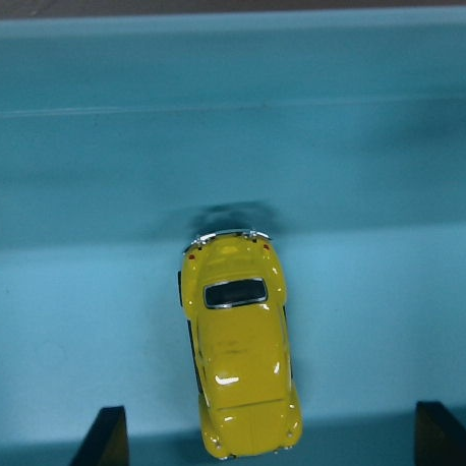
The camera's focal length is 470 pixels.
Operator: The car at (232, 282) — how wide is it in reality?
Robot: Probably around 4.1 centimeters.
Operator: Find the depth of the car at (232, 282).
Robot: Roughly 19.2 centimeters.
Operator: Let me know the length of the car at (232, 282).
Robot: Looks like 9.7 centimeters.
